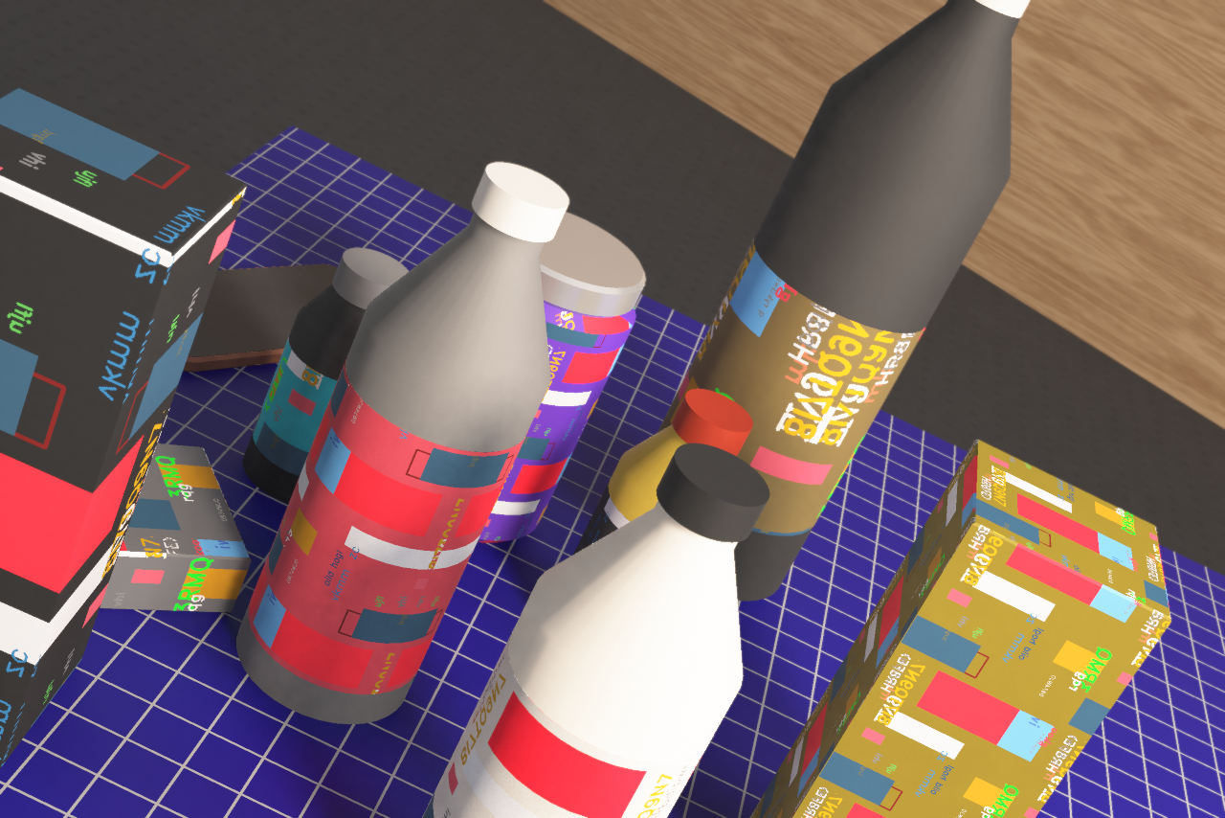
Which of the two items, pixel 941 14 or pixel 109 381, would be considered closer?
pixel 109 381

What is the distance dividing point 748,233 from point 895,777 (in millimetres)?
2557

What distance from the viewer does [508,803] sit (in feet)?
1.754

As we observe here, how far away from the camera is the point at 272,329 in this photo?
878 millimetres

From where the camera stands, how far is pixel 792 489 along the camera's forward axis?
0.826 meters

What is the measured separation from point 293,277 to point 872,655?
1.394 ft

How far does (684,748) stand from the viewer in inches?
20.71

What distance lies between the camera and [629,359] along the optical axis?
3.395ft

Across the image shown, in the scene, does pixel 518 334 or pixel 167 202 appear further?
pixel 518 334

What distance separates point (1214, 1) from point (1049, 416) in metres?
0.815

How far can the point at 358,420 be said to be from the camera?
61.4 cm

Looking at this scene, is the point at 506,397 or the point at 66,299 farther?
the point at 506,397

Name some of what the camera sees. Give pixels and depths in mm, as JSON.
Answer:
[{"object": "bottle", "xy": [616, 662], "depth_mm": 510}]

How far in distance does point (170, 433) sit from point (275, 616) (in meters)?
0.159

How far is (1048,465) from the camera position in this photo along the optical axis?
9.186 ft

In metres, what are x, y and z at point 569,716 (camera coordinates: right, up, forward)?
(-0.012, -0.089, 0.516)

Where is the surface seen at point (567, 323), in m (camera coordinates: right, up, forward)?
(-0.019, 0.036, 0.749)

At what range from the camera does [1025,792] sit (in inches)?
24.05
